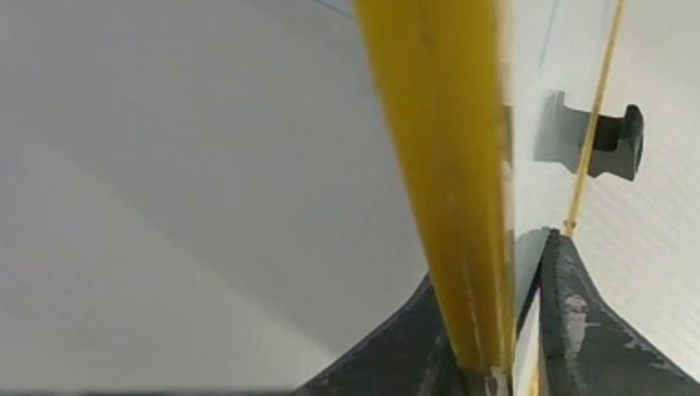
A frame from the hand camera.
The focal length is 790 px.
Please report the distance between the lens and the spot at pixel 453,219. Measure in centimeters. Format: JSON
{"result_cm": 7.1}
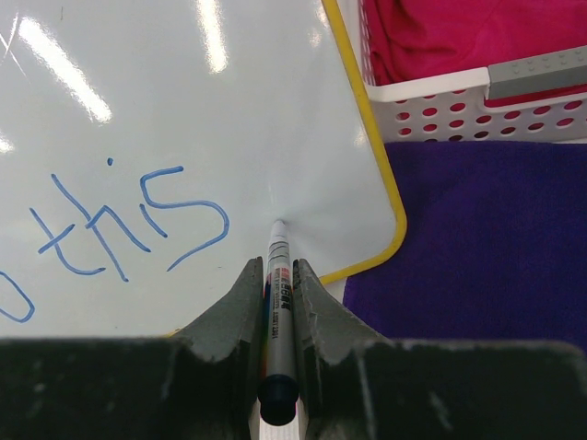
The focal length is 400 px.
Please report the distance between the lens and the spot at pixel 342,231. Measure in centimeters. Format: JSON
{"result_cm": 22.5}
